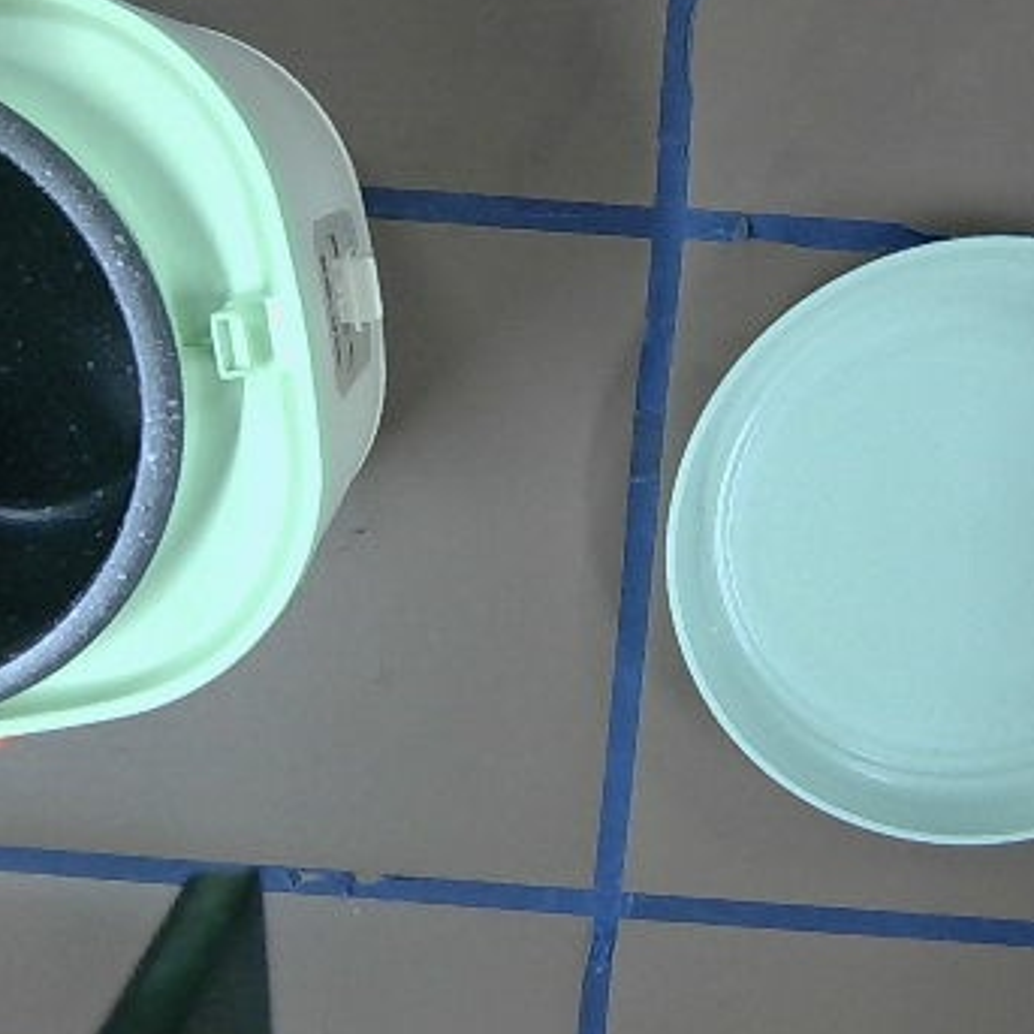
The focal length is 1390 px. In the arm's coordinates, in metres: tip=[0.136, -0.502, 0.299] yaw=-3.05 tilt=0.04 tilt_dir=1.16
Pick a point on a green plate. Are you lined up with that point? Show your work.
Green plate: at (984, 529)
Spot straight below the gripper: (637, 442)
Offset right in the image ≈ 0.114 m
Offset up in the image ≈ -0.030 m
Image right, in the arm's axes = (cos(yaw), sin(yaw)) = (cos(-3.05), sin(-3.05)) = (-0.996, -0.091)
Image up, in the arm's axes = (-sin(yaw), cos(yaw)) = (0.091, -0.996)
Move = offset right × image right + offset up × image up = 0.114 × (-0.996, -0.091) + (-0.030) × (0.091, -0.996) = (-0.116, 0.020) m
Goal = tip + move = (0.136, -0.502) + (-0.116, 0.020) = (0.020, -0.482) m
Distance to move = √((-0.116)² + 0.020²) = 0.118 m
Lined up (within 0.02 m)? 0.118 ≥ 0.02, so no
